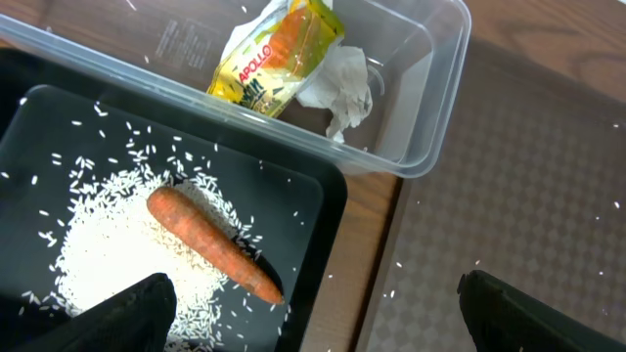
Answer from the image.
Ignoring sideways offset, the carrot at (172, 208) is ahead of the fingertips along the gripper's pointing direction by 12.2 cm.
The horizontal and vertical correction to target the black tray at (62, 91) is 19.9 cm left and 2.4 cm up.
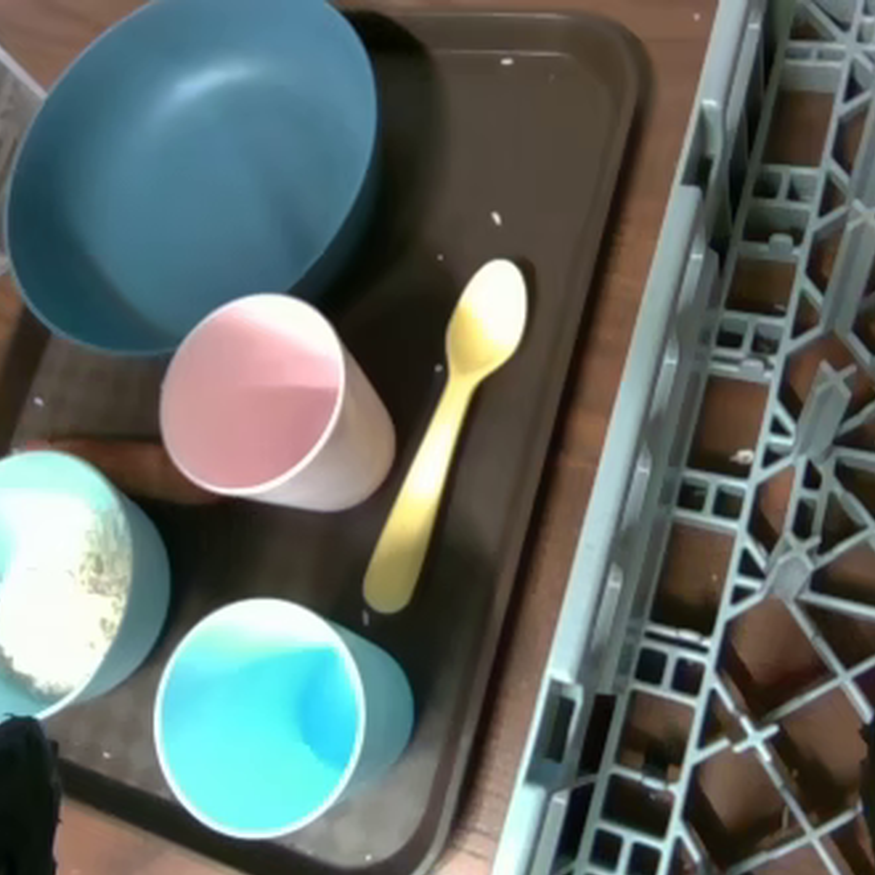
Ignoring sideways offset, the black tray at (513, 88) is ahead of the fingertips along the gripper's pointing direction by 38.3 cm.
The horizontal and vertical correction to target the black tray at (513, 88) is 3.1 cm right and 6.8 cm up.
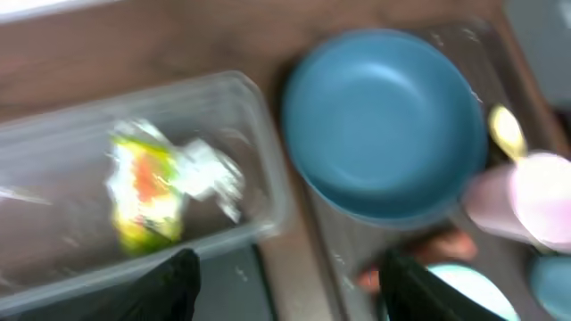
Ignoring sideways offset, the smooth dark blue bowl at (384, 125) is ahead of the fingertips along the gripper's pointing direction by 25.3 cm.
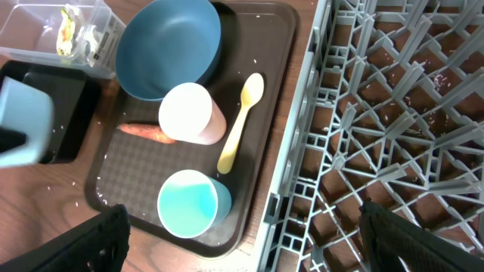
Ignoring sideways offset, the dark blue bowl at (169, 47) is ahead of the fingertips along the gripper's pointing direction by 41.2 cm.
